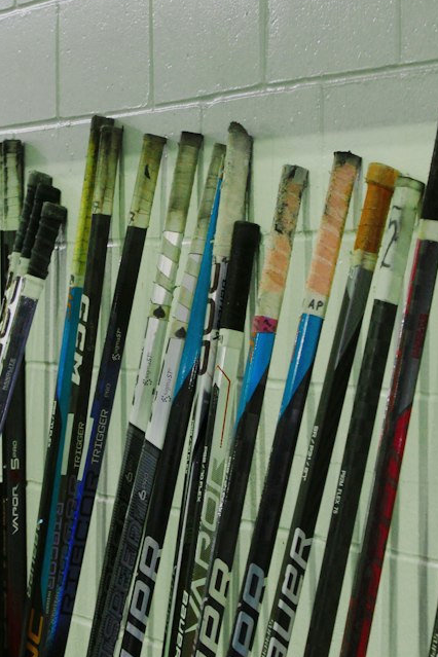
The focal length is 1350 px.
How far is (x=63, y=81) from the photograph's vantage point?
89.1 inches

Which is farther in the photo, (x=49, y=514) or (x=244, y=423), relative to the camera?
(x=49, y=514)

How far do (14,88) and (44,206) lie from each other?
376mm

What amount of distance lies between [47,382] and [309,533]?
79 cm

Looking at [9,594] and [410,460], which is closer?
[410,460]

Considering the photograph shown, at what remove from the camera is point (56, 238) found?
2.11 m

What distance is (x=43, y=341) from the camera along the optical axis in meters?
2.34

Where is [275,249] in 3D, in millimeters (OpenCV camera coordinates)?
(75, -107, 1844)

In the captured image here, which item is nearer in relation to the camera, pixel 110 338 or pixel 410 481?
pixel 410 481

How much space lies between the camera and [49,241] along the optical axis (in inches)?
82.3

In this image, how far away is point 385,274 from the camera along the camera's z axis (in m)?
1.71

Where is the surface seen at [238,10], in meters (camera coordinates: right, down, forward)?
(0.03, -0.45, 1.95)

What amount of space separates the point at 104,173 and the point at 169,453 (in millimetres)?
485

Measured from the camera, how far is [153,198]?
6.88 feet

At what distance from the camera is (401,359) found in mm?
1625

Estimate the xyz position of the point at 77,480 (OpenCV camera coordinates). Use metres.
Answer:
(-0.22, 0.24, 2.11)

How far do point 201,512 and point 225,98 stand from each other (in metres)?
0.60

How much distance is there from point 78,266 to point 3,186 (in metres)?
0.28

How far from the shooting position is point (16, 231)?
2.35 m

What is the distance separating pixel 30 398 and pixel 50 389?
0.19 ft

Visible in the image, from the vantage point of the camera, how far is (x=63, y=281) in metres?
2.33
